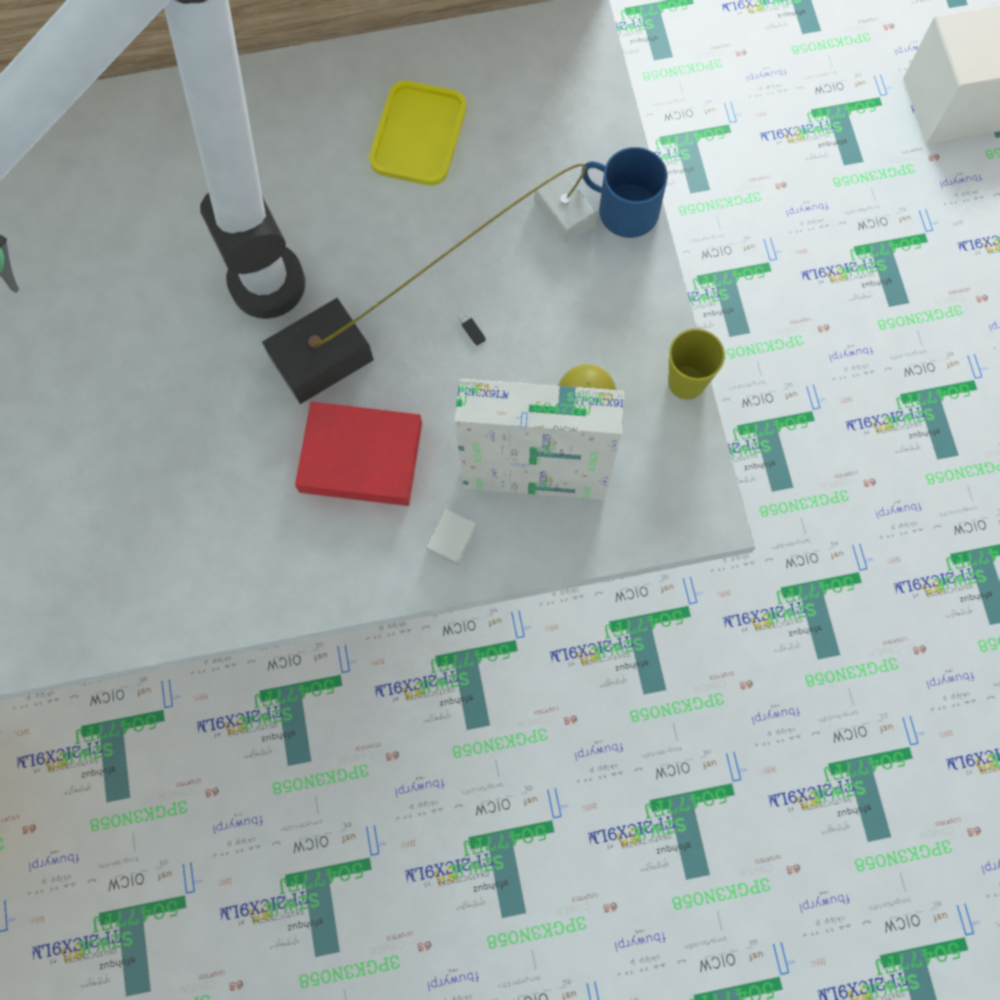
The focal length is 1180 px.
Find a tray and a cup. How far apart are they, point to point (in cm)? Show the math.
Tray: at (418, 133), depth: about 181.8 cm
Cup: at (694, 362), depth: about 169.1 cm
Difference across the image: about 54.4 cm
Depth difference = 181.8 - 169.1 = 12.7 cm
Total distance = sqrt(difference across the image^2 + depth difference^2) = sqrt(54.4^2 + 12.7^2) = 55.9 cm
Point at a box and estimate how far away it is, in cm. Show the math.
Pixel: (451, 537)
Edges: (441, 557), (461, 517)
Apparent size = sqrt((461 - 441)^2 + (557 - 517)^2) = 45 px
Actual size: about 6.2 cm
Depth = focal length * actual size / apparent size = 1180 * 6.2 / 45 = 162.6 cm
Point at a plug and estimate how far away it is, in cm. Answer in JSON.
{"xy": [472, 329], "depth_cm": 172.0}
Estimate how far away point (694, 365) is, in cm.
169.7
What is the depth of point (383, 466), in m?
1.631
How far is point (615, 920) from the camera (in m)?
2.336
